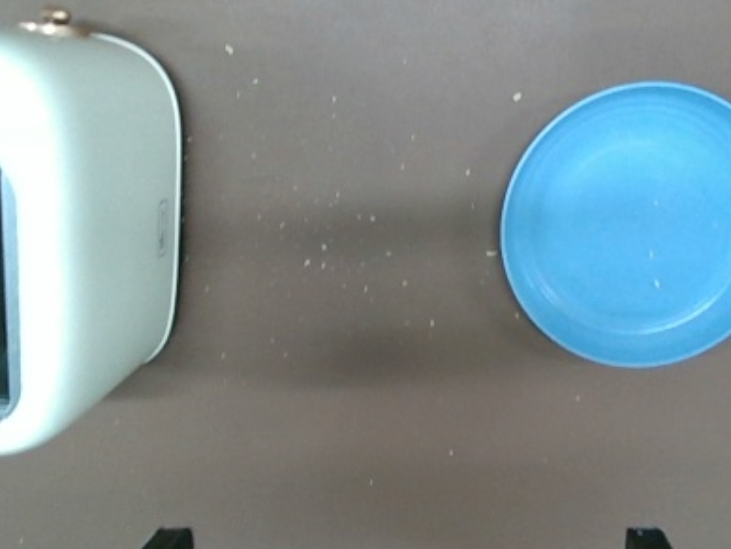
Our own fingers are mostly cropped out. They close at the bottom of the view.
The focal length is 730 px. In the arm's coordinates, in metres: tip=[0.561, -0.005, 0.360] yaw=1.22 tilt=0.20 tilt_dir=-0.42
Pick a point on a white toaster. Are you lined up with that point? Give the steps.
White toaster: at (15, 155)
Going straight down, the gripper lands at: (450, 208)
Gap right in the image ≈ -0.202 m
Gap up in the image ≈ 0.065 m
Image right, in the arm's axes = (cos(yaw), sin(yaw)) = (cos(1.22), sin(1.22)) = (0.344, 0.939)
Image up, in the arm's axes = (-sin(yaw), cos(yaw)) = (-0.939, 0.344)
Move = gap right × image right + gap up × image up = -0.202 × (0.344, 0.939) + 0.065 × (-0.939, 0.344) = (-0.131, -0.167) m
Goal = tip + move = (0.561, -0.005) + (-0.131, -0.167) = (0.430, -0.172) m
Length of the move = √((-0.131)² + (-0.167)²) = 0.212 m
Lined up (within 0.02 m)? 0.212 ≥ 0.02, so no
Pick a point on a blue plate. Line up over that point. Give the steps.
Blue plate: at (647, 207)
Going straight down, the gripper lands at: (450, 208)
Gap right in the image ≈ 0.138 m
Gap up in the image ≈ -0.002 m
Image right, in the arm's axes = (cos(yaw), sin(yaw)) = (cos(1.22), sin(1.22)) = (0.344, 0.939)
Image up, in the arm's axes = (-sin(yaw), cos(yaw)) = (-0.939, 0.344)
Move = gap right × image right + gap up × image up = 0.138 × (0.344, 0.939) + (-0.002) × (-0.939, 0.344) = (0.049, 0.129) m
Goal = tip + move = (0.561, -0.005) + (0.049, 0.129) = (0.610, 0.124) m
Length of the move = √(0.049² + 0.129²) = 0.138 m
Lined up before moving (within 0.02 m)? 0.138 ≥ 0.02, so no
